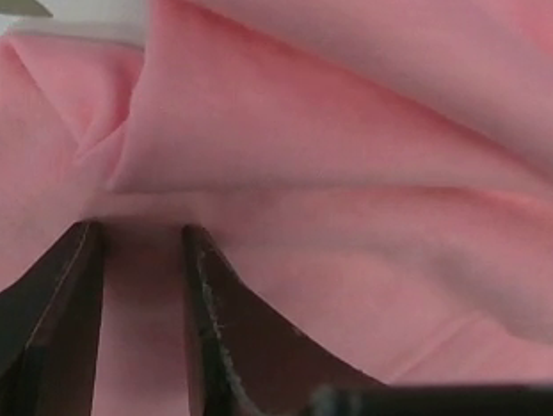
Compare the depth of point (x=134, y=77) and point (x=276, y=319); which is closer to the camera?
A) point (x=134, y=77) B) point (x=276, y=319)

B

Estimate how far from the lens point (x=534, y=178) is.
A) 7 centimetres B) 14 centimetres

B

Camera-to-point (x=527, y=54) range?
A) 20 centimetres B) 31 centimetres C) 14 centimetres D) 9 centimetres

C

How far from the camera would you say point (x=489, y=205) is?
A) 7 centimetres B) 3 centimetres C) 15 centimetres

C

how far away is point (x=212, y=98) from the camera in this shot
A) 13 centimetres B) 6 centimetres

A

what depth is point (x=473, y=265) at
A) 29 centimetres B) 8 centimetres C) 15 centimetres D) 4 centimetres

C

